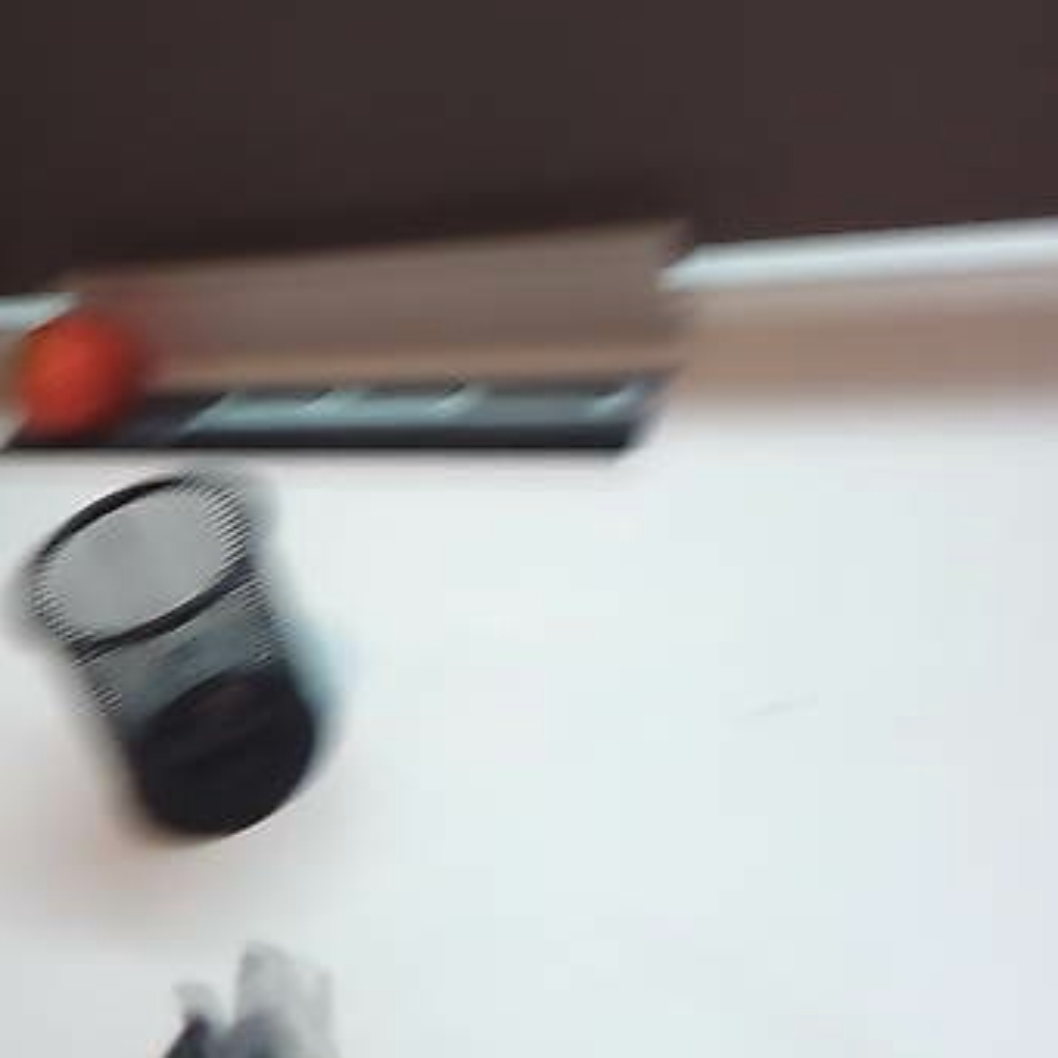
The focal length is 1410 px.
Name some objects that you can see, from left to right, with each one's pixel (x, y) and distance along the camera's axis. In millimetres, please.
red ball: [76, 371], 760 mm
black mesh cup: [154, 592], 524 mm

